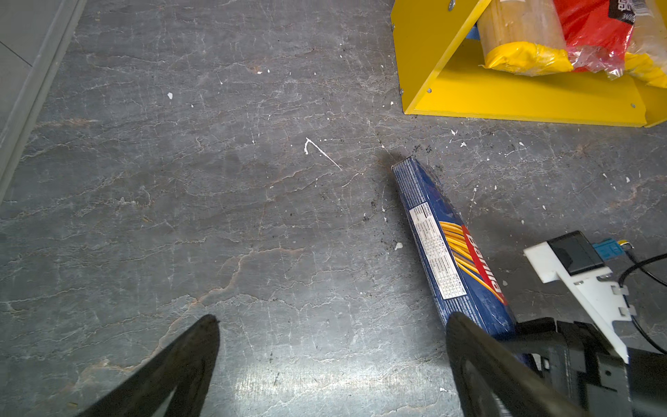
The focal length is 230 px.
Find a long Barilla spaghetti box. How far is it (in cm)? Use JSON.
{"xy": [464, 285], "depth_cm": 24.2}
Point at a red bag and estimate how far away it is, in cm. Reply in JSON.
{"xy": [596, 22], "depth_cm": 21.7}
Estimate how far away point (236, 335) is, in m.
0.268
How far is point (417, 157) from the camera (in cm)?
36.4
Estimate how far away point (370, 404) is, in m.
0.268
